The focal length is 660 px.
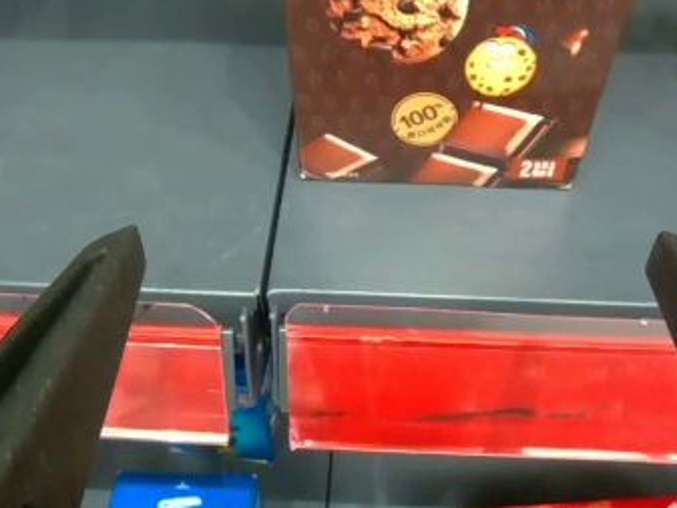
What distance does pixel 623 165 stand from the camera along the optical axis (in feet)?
0.74

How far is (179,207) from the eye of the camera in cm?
21.7

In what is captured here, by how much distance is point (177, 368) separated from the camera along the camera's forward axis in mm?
201

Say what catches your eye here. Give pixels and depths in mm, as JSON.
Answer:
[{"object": "brown box", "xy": [459, 41], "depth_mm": 187}]

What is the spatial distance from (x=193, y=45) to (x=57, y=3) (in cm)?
7.3

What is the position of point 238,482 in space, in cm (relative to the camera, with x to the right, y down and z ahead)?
(-7.0, 15.9, 45.1)

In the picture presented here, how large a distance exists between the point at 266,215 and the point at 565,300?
0.315 ft

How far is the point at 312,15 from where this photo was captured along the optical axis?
18.2 centimetres

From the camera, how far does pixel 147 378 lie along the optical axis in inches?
8.00

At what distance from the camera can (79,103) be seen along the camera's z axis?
25.4cm

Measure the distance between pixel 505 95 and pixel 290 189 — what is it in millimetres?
75

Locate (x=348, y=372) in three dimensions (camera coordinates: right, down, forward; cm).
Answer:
(0.3, 3.6, 19.6)

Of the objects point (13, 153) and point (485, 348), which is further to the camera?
point (13, 153)

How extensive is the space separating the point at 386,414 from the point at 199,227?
83 mm

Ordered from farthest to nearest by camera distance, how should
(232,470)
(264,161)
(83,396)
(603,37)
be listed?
(232,470)
(264,161)
(603,37)
(83,396)

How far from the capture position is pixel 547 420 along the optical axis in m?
0.20

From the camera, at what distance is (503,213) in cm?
21.1

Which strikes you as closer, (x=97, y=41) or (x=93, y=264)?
(x=93, y=264)
